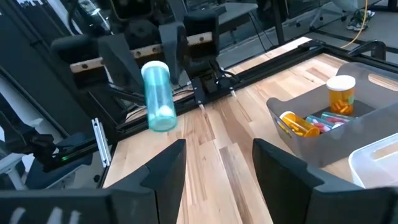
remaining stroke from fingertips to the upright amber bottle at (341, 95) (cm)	27.0
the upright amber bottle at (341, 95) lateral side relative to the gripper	right
